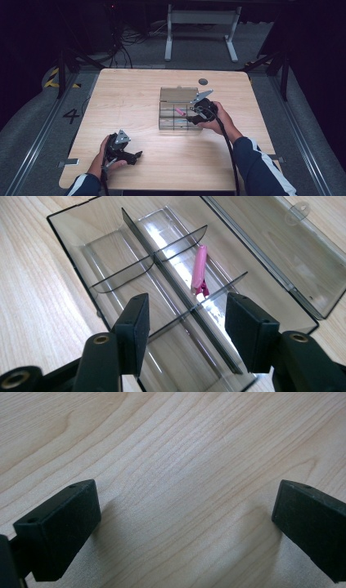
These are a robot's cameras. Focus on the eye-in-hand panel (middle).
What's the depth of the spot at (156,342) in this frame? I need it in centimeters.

15.6

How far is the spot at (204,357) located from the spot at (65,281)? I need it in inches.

5.8

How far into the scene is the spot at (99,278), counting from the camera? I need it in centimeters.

17.2

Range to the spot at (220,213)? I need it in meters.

0.153

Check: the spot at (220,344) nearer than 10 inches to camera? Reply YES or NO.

YES

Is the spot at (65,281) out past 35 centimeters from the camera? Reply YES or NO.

NO

